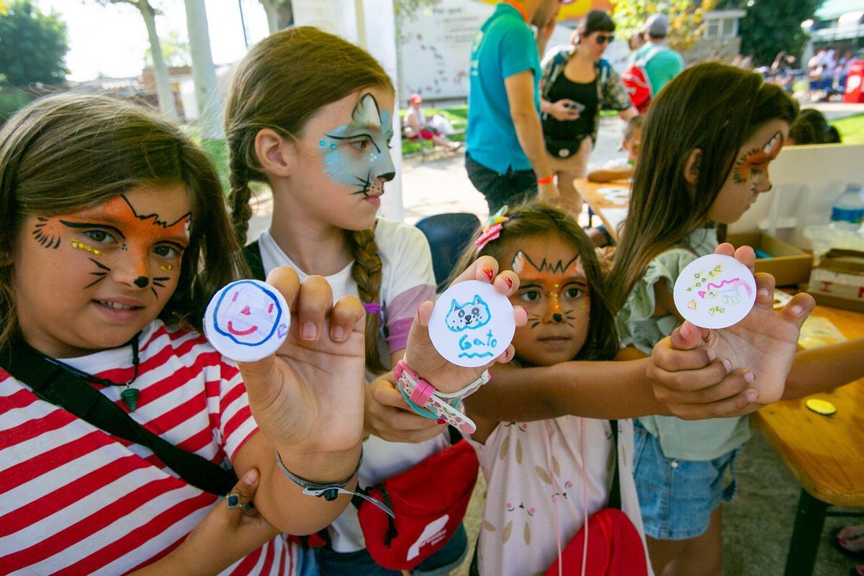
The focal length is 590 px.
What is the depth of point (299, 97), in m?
0.635
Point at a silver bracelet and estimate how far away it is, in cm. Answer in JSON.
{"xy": [330, 488], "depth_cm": 44.3}
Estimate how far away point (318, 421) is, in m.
0.423
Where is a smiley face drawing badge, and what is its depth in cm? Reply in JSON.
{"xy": [247, 320], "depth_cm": 36.4}
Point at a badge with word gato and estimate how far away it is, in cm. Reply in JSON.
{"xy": [471, 324], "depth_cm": 41.2}
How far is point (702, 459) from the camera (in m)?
0.733
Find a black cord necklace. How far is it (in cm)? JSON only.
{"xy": [126, 393], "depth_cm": 50.8}
